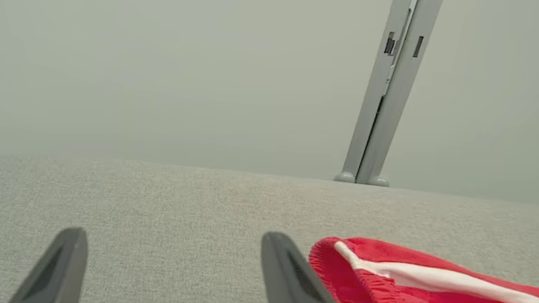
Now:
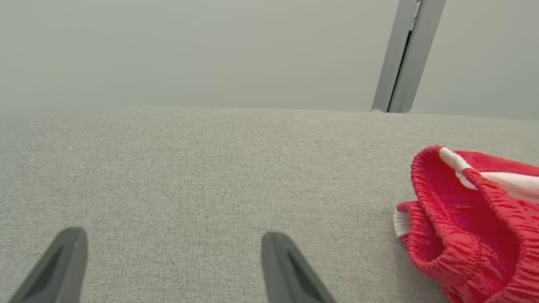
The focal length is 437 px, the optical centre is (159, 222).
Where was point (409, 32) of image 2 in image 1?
[380, 103]
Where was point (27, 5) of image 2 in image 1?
[8, 45]
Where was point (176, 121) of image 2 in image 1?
[145, 180]
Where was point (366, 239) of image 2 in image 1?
out of view
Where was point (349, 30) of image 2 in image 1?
[323, 96]
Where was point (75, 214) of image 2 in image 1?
hidden
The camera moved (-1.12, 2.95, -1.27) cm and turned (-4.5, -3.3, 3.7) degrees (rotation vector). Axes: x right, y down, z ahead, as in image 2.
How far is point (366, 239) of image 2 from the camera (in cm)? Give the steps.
Match in image 1: out of view, so can't triangulate
Depth by eye ≈ 28.9 cm
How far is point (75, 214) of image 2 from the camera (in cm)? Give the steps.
Match in image 1: hidden, so can't triangulate
Depth by eye ≈ 32.2 cm
